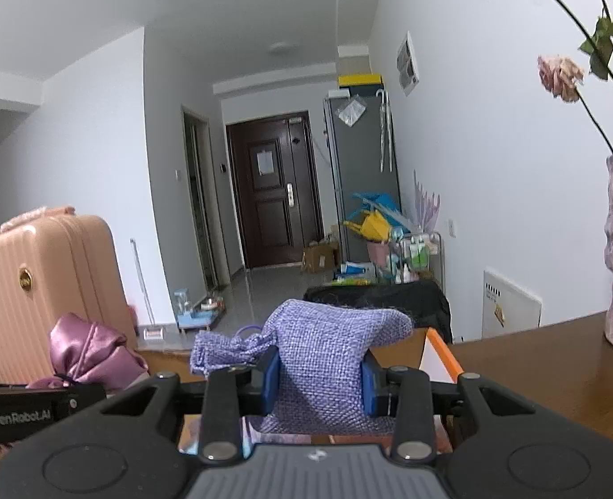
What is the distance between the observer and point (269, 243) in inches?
185.53

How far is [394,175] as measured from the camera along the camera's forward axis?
275.1cm

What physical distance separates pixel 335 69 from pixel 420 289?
390.2 cm

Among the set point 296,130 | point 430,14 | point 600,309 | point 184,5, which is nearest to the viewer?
point 600,309

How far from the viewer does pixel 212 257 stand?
3.653 m

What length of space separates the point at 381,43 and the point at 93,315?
2.952 m

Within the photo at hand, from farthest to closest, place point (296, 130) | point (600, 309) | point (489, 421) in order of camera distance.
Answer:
point (296, 130)
point (600, 309)
point (489, 421)

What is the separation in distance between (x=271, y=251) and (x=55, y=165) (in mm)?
3119

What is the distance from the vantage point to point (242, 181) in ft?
15.062

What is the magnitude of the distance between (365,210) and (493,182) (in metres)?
1.568

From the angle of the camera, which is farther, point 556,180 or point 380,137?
point 380,137

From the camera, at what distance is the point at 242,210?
4651 mm

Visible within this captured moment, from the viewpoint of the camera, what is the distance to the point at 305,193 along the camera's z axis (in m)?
4.580

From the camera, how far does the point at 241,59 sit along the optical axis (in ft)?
11.305

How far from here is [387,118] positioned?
2.646 meters

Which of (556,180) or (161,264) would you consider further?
(161,264)

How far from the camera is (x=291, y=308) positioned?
0.146 metres

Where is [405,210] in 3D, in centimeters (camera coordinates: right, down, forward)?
(80.0, -32.7, 260.2)

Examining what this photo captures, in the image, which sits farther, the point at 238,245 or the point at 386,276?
the point at 238,245

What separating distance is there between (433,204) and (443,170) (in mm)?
284

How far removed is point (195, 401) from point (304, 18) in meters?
3.425

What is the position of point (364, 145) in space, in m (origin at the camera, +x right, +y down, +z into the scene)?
(0.493, -0.900, 2.720)

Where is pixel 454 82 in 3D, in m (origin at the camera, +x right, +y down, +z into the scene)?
(0.642, -0.756, 1.231)
